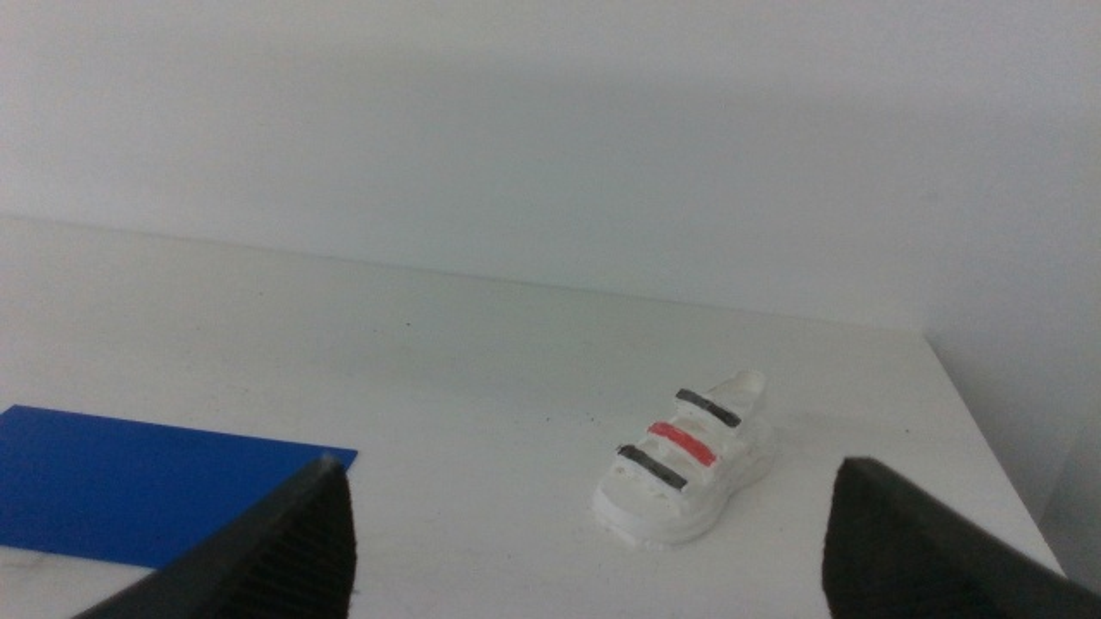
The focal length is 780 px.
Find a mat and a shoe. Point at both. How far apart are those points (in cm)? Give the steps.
Mat: pixel (155, 485), depth: about 39.2 cm
Shoe: pixel (683, 465), depth: about 37.4 cm
Offset in the image plane: about 26.2 cm
Depth offset = 39.2 - 37.4 = 1.8 cm
Distance = sqrt(offset in the image plane^2 + depth offset^2) = sqrt(26.2^2 + 1.8^2) = 26.3 cm
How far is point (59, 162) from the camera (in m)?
0.679
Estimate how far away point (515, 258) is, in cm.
66.5
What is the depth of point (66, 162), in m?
0.678
